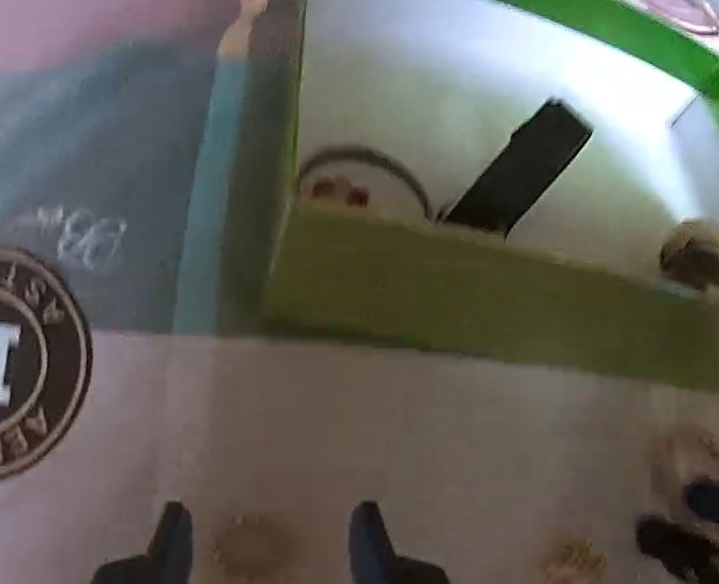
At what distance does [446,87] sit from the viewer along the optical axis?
290mm

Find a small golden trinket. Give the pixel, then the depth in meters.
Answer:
(572,567), 0.183 meters

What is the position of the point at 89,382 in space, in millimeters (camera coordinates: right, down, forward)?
(-89, 28, 169)

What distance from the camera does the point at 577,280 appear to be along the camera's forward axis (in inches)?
6.32

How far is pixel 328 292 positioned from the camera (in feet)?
0.570

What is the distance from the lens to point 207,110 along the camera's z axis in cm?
23.9

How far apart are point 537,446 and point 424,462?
1.91 inches

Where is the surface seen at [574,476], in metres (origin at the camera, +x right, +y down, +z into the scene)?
(0.087, 0.068, 0.202)

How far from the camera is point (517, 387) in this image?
0.698ft

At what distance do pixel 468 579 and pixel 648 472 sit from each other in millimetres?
100

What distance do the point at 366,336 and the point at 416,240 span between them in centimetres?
6.2

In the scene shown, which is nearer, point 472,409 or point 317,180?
point 472,409

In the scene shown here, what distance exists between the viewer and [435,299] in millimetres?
176

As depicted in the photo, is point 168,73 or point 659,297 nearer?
point 659,297

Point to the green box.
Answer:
(499, 314)

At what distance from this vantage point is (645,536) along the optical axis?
19.1 centimetres

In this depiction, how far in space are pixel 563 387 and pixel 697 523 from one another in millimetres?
97

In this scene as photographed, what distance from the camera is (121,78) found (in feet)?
0.754

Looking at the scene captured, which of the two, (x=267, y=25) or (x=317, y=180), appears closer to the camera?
(x=317, y=180)
